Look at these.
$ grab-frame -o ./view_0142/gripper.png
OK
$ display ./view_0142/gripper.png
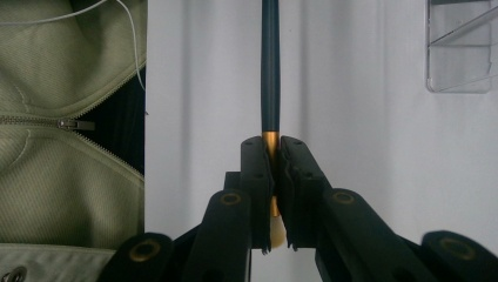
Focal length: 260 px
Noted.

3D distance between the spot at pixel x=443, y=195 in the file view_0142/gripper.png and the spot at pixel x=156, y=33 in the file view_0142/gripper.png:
0.30 m
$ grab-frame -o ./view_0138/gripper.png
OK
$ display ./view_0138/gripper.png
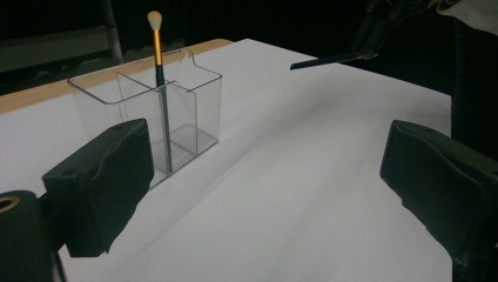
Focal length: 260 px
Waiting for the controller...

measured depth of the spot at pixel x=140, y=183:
0.09 m
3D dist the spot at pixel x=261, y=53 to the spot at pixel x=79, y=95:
0.49 m
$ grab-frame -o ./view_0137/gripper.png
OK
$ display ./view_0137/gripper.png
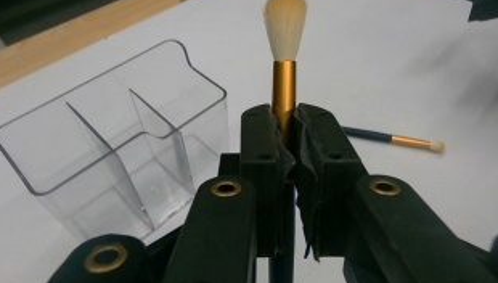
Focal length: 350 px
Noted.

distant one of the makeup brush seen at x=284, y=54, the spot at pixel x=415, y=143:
the spot at pixel x=415, y=143
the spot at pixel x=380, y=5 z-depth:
0.47 m
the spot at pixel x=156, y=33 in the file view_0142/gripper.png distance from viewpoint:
0.23 m
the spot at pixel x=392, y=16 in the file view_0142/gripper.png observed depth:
0.23 m
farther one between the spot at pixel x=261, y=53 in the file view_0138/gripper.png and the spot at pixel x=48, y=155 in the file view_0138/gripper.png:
the spot at pixel x=261, y=53 in the file view_0138/gripper.png
